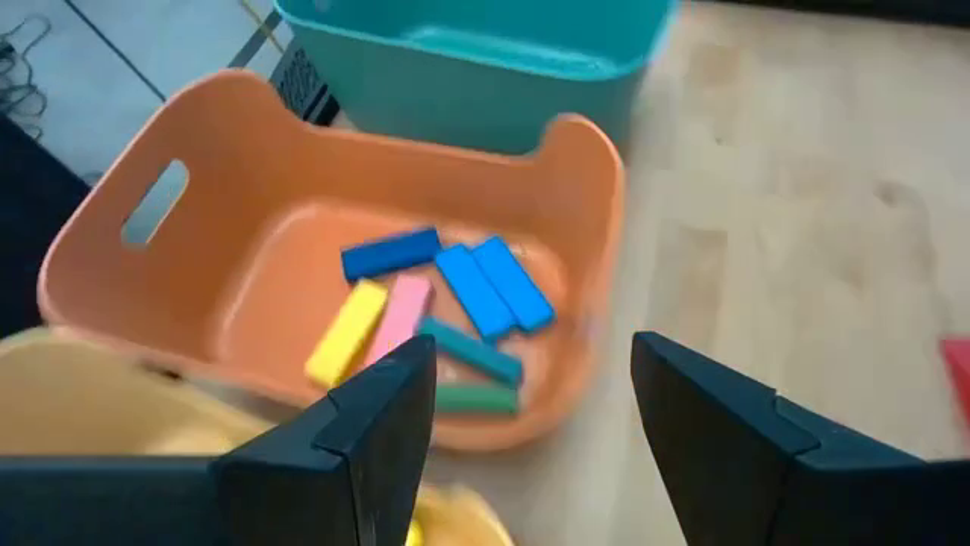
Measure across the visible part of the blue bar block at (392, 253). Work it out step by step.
True span ≈ 7.1 cm
Endpoints: (342, 267), (439, 241)
Span in the image = √((439 - 342)² + (267 - 241)²) = 100 px
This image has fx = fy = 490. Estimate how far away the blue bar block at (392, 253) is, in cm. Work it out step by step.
Distance from the camera = focal length × true span / span in the image = 490 × 7.1 / 100 = 34.8 cm
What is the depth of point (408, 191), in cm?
37.4
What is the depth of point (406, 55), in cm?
31.2
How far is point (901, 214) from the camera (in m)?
0.36
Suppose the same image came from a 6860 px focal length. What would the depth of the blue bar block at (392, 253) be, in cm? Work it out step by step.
Distance from the camera = focal length × true span / span in the image = 6860 × 7.1 / 100 = 487.1 cm
